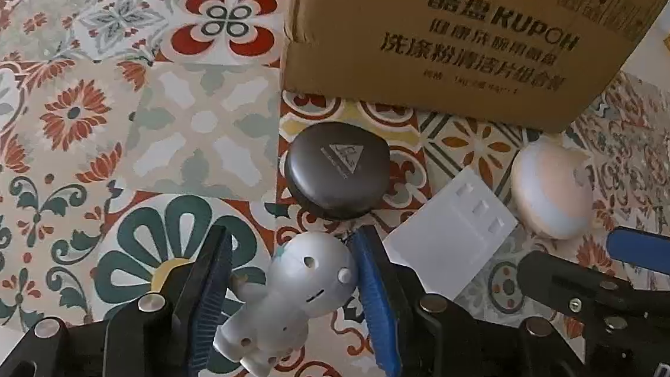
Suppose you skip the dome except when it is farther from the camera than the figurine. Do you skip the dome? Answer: No.
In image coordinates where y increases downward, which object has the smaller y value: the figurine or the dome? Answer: The dome.
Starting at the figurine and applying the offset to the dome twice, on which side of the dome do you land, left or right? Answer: Right.
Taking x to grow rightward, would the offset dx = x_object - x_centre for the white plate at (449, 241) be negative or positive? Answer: Positive.
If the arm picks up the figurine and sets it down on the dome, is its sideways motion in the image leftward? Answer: No.
